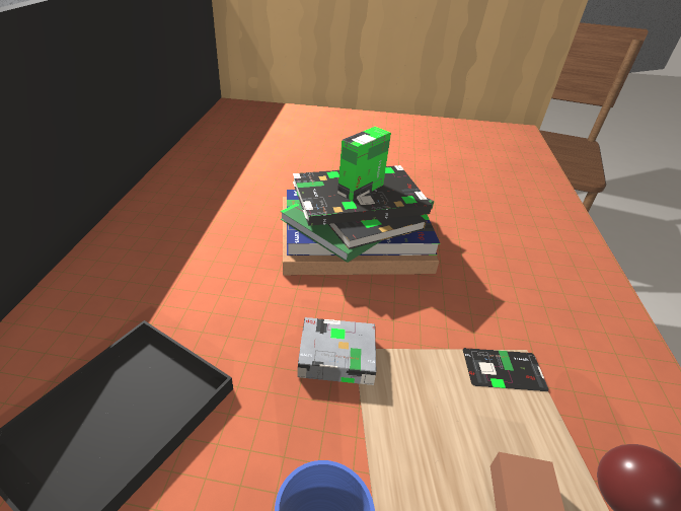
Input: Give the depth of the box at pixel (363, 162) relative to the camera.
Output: 598 millimeters
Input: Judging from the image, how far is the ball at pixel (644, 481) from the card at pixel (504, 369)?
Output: 169 millimeters
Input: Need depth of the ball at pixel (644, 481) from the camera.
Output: 375 millimeters
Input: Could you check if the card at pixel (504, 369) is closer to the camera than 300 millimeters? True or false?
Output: false
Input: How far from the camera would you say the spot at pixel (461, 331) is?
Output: 572 millimeters
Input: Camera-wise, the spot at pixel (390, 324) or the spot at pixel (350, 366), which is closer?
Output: the spot at pixel (350, 366)
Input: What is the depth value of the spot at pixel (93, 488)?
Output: 378 millimeters
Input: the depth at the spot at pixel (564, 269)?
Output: 689 millimeters
